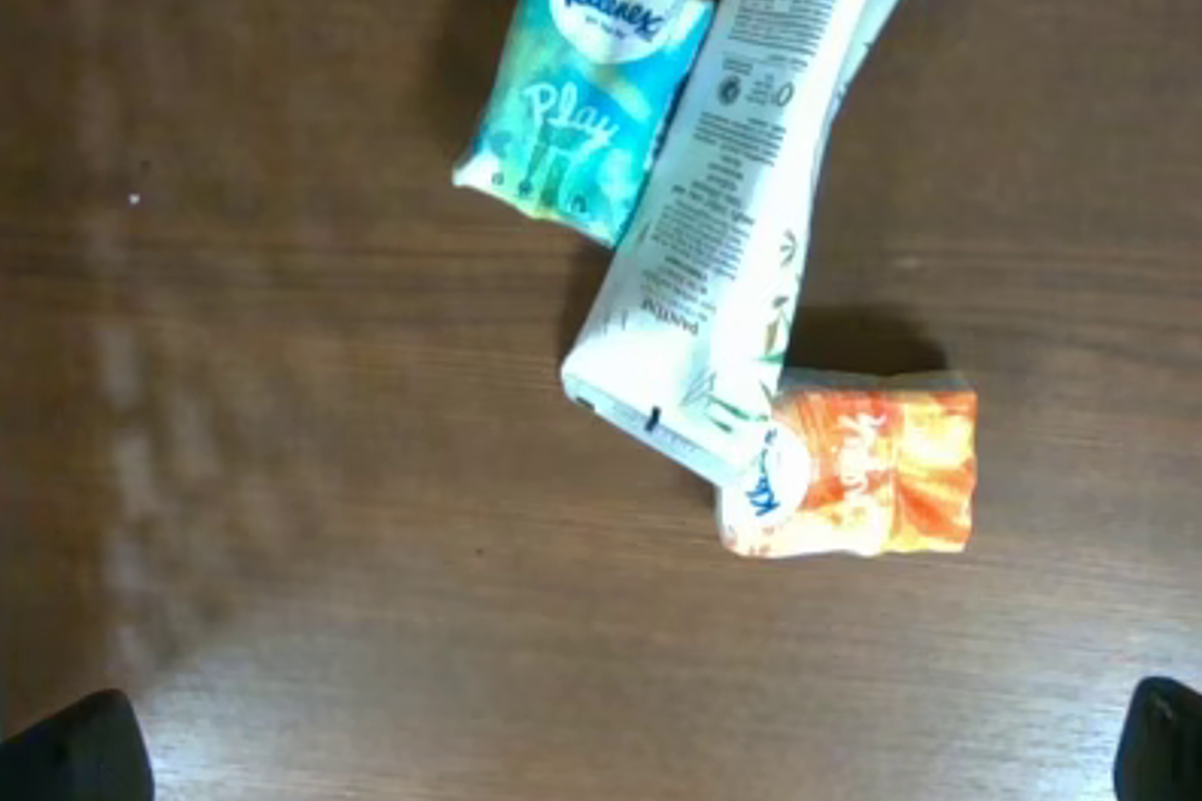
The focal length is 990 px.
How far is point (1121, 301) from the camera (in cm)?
30.1
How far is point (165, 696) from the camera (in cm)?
35.0
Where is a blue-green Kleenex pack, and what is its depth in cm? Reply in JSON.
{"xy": [608, 28], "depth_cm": 26.7}
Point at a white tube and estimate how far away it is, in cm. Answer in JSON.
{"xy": [675, 359], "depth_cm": 27.9}
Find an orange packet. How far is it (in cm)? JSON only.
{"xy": [857, 486], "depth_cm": 29.3}
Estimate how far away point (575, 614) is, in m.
0.333
